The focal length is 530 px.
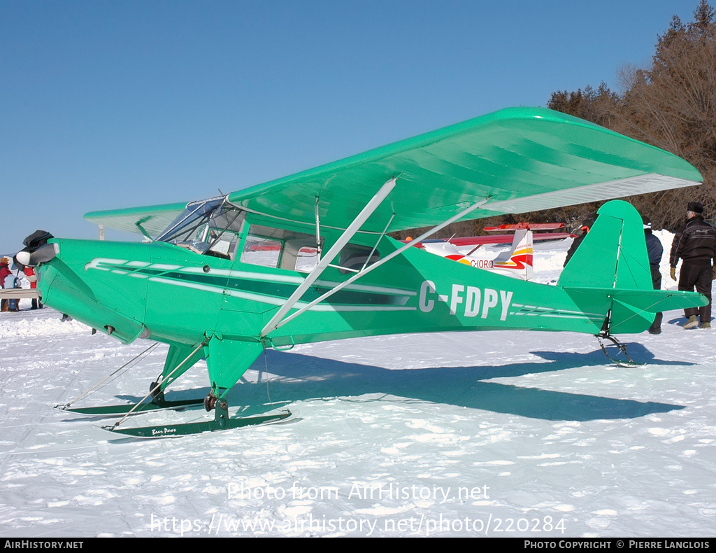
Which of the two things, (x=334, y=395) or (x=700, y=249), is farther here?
(x=700, y=249)

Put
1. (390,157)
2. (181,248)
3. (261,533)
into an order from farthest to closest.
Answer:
1. (181,248)
2. (390,157)
3. (261,533)

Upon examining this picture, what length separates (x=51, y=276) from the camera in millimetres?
4090

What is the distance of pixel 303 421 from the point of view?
478cm

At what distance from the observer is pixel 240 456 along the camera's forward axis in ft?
12.8

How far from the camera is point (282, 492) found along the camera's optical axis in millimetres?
3186

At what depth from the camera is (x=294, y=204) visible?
5020 millimetres

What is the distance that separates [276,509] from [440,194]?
115 inches

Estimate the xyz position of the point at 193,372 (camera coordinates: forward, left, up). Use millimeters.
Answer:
(7293, 2272, -1317)

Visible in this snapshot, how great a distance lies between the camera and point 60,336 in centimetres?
1141

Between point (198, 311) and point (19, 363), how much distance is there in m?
5.01

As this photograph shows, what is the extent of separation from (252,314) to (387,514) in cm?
263

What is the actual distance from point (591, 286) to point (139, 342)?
7.94 meters

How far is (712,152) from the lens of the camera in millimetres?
27594

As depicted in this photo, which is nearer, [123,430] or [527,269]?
[123,430]

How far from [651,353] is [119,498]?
6.98 m

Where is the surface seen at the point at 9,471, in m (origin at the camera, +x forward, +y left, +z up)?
(3.61, 2.38, -1.33)

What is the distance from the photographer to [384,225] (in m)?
5.64

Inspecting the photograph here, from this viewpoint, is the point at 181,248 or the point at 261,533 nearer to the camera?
the point at 261,533

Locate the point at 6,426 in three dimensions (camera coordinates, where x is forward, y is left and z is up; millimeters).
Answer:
(4699, 3124, -1334)

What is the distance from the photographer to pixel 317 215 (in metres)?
4.82

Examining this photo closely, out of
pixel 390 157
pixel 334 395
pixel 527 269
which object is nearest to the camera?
pixel 390 157

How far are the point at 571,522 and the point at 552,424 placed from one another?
1.84 meters
